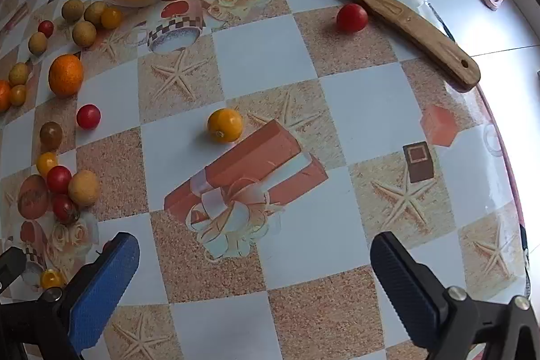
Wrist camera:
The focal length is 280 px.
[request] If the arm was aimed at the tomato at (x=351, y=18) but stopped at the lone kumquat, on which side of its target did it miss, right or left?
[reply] left
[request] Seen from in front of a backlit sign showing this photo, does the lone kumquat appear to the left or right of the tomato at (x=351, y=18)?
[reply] left
